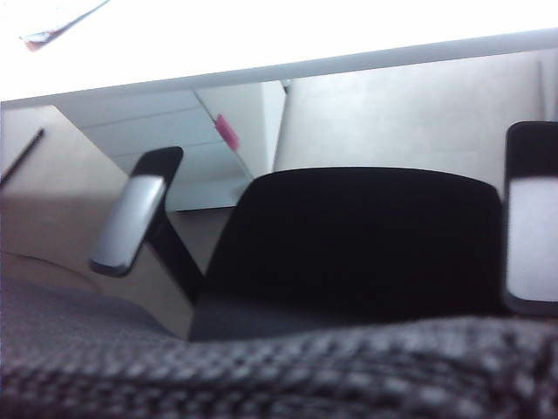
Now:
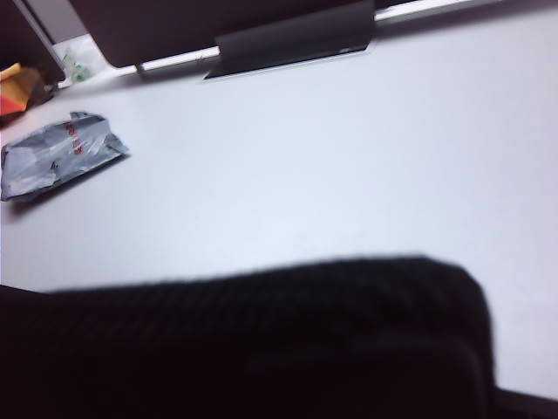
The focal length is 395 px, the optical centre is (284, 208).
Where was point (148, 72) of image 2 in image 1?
out of view
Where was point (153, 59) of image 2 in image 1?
out of view
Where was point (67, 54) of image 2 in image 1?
out of view
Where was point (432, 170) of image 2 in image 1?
out of view
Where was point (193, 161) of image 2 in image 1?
out of view
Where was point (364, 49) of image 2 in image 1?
out of view
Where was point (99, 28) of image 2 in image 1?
out of view
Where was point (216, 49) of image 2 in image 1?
out of view
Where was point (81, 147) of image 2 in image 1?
out of view
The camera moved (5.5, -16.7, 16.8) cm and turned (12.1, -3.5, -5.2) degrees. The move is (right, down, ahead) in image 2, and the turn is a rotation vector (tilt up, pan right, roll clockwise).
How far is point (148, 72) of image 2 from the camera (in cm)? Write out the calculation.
In image 1: out of view, so can't triangulate
Estimated depth ≈ 111.7 cm
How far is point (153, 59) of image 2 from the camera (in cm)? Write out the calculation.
In image 1: out of view, so can't triangulate
Estimated depth ≈ 106.3 cm
